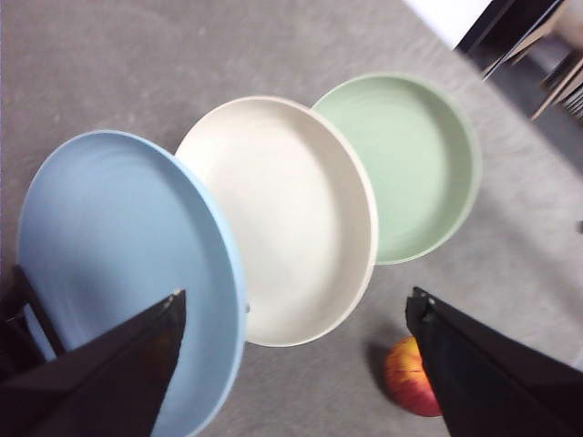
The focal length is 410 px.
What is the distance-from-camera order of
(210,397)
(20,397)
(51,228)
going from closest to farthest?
(20,397) → (210,397) → (51,228)

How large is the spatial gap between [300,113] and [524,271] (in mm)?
445

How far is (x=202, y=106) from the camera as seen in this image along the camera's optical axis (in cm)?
52.6

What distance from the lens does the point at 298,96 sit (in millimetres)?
605

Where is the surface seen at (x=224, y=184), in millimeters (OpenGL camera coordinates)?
(-66, 31, -369)

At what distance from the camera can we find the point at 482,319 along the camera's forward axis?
1.667 ft

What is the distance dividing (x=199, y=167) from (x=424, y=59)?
1.986ft

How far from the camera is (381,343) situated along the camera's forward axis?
0.44m

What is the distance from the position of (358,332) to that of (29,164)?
36.6 cm

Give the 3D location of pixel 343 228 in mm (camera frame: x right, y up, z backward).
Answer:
(34, -7, -309)

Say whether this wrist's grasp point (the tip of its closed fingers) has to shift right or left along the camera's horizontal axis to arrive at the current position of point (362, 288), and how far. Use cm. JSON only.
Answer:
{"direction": "right", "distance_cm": 4.5}

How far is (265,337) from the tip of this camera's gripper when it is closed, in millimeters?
220

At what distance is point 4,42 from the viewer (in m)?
0.46

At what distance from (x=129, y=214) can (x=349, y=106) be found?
0.26 m

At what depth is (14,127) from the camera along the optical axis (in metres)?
0.41

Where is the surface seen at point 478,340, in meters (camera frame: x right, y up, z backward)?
(0.041, -0.028, -0.095)

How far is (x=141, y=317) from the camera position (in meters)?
0.11

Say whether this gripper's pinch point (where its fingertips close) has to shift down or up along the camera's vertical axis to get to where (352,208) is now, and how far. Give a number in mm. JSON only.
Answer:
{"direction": "up", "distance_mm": 35}

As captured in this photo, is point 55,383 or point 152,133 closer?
point 55,383

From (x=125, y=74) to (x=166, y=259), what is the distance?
1.094ft

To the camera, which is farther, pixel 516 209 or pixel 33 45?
pixel 516 209

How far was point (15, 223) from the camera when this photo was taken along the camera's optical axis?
368 millimetres

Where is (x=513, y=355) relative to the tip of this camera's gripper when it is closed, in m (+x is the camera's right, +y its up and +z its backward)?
(0.046, -0.002, 0.044)

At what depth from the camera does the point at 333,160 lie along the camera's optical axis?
0.997ft

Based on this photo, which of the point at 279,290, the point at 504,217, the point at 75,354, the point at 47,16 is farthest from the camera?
the point at 504,217

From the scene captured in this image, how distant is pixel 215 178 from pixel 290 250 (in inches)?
3.79

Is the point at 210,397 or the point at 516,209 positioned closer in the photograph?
the point at 210,397
